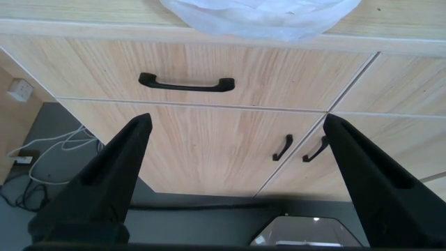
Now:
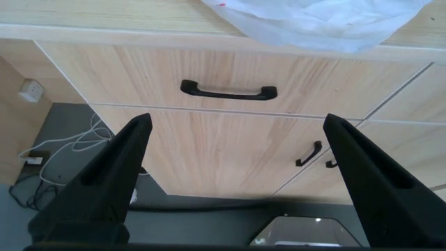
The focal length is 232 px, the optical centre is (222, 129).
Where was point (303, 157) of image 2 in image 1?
[278, 152]
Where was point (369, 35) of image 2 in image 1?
[311, 24]
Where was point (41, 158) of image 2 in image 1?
[31, 157]
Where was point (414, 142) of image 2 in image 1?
[384, 135]
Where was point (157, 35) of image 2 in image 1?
[104, 27]
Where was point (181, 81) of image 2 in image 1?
[139, 73]
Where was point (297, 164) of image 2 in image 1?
[273, 159]
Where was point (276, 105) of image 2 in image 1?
[238, 97]
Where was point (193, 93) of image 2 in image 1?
[151, 85]
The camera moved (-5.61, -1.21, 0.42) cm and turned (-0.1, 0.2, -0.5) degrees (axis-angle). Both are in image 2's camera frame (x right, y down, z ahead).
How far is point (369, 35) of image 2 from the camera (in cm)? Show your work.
Same point in image 1: (311, 24)
Lens distortion: small
Without the rotation = (311, 24) rotated by (0.1, -0.2, 0.5) degrees = (311, 24)
Shift in x = 311 − 369 = -58 px
Pixels from centre = 311 − 222 = 89 px
Depth = (focal length × move right − pixels from centre × move ahead) ÷ shift = (232 × (-5.61) − 89 × 0.42) ÷ (-58) = (-1301.52 − 37.38) ÷ (-58) = -1338.9 ÷ (-58) = 23.1 cm
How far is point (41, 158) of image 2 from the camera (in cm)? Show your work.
Same point in image 1: (31, 157)
Lens distortion: small
Without the rotation = (31, 157) rotated by (0.1, -0.2, 0.5) degrees = (29, 155)
Shift in x = 29 − 41 = -12 px
Pixels from centre = 29 − 222 = -193 px
Depth = (focal length × move right − pixels from centre × move ahead) ÷ shift = (232 × (-5.61) − (-193) × 0.42) ÷ (-12) = (-1301.52 − (-81.06)) ÷ (-12) = -1220.46 ÷ (-12) = 101.7 cm
